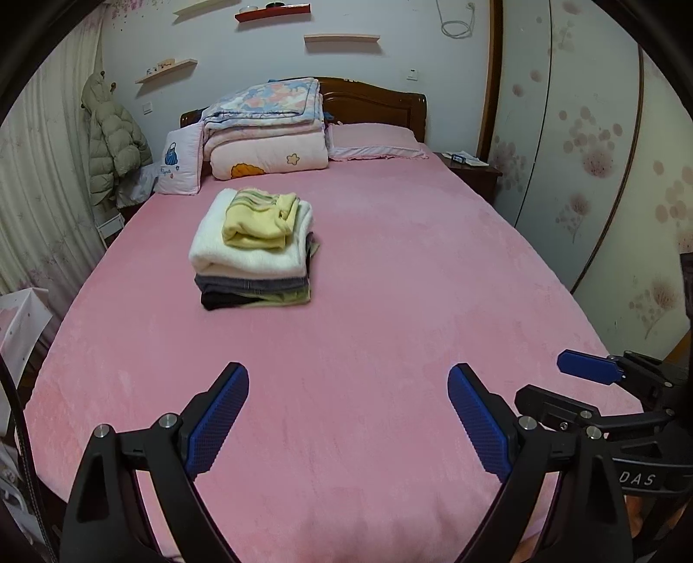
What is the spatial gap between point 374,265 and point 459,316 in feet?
0.87

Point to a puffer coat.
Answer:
[110, 147]

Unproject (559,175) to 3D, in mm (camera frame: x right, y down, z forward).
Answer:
(1282, -710, 1085)

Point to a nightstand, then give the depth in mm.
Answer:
[469, 171], 1559 mm

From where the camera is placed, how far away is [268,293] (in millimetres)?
604

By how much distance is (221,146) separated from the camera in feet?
3.64

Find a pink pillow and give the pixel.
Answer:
[374, 141]

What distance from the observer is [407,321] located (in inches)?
22.55

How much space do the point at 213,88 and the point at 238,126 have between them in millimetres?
831

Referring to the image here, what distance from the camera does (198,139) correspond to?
102.5cm

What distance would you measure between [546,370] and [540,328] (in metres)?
0.13

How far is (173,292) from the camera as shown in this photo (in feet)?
2.07

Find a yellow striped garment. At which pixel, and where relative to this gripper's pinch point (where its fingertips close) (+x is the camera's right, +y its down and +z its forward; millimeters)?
(257, 218), offset (-190, -198, 412)

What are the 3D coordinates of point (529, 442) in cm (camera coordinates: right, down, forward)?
(5.7, 4.6, 5.8)

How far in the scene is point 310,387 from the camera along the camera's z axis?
45.3 cm

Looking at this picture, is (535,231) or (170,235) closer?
(170,235)

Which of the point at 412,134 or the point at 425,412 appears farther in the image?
the point at 412,134

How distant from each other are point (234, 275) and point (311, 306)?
0.19 metres

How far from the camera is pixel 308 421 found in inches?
15.78

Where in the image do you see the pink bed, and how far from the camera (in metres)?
(390, 303), 0.613 metres

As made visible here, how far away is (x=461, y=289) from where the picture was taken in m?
0.64

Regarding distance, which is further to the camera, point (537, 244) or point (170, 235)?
point (537, 244)

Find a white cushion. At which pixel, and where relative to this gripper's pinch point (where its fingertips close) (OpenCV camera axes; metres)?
[179,162], offset (-0.844, -0.706, 0.918)
